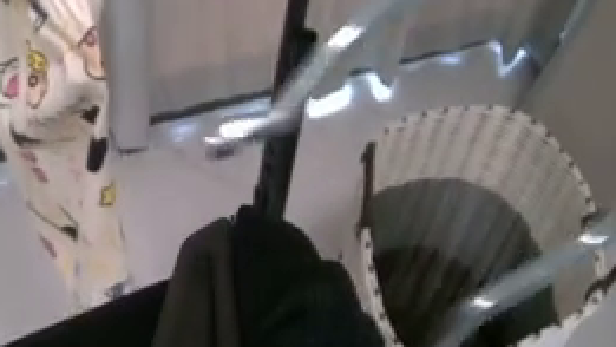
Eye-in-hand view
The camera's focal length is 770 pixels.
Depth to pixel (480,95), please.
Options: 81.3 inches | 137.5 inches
81.3 inches
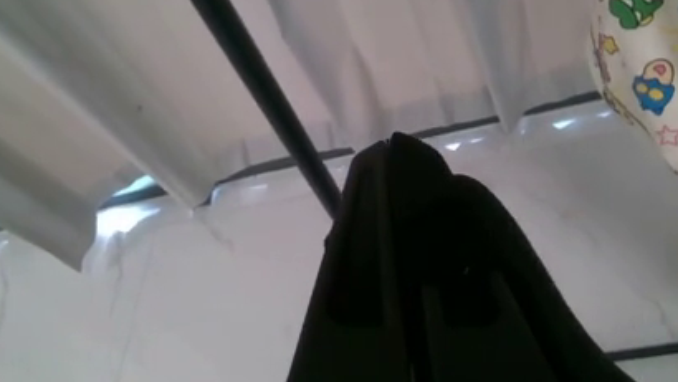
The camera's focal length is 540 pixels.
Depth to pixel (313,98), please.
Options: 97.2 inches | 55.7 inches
55.7 inches
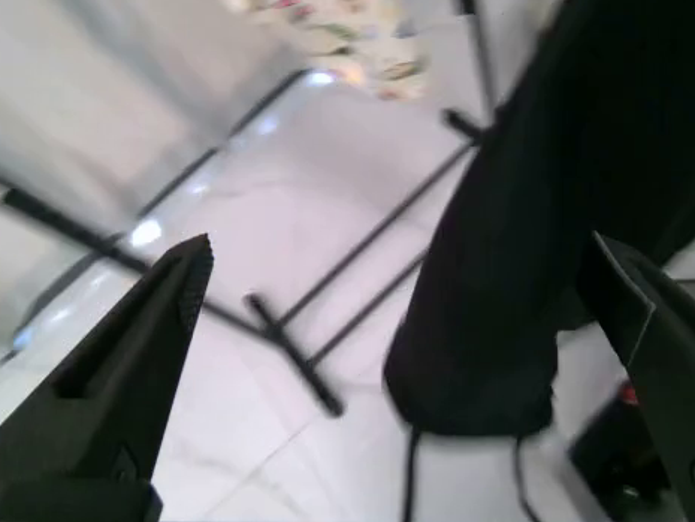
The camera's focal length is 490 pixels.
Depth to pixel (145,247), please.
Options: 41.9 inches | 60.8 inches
60.8 inches
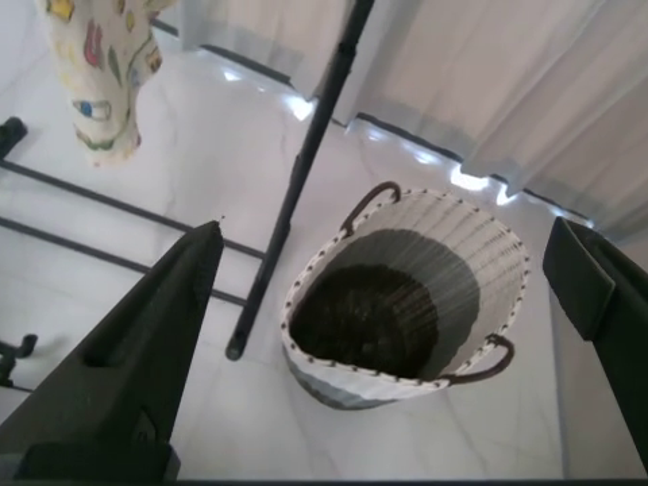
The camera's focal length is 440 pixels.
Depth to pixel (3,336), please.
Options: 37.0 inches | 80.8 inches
37.0 inches
